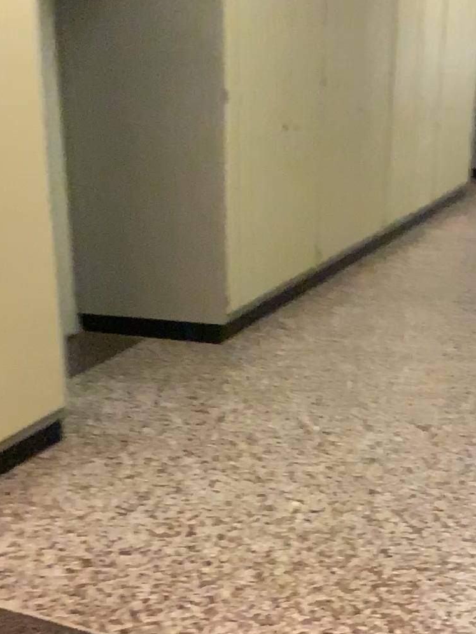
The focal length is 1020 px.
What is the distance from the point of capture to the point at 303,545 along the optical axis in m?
2.96

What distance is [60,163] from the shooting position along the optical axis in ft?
15.4

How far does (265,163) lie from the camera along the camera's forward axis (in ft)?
16.1

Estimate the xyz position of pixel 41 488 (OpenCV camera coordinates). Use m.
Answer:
(-0.65, 0.56, 3.33)

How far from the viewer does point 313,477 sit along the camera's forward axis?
3.42m

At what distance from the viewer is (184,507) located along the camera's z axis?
3.21 m

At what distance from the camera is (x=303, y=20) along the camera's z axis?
5.02 metres

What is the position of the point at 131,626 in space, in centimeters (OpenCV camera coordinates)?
(-27, 79, 254)

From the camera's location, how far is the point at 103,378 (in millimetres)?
4431

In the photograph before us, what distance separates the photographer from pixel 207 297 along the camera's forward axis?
191 inches

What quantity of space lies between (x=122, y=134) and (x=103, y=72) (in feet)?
0.93

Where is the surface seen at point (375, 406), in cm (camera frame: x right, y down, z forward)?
(55, 36, 408)

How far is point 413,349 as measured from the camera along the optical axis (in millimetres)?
4814
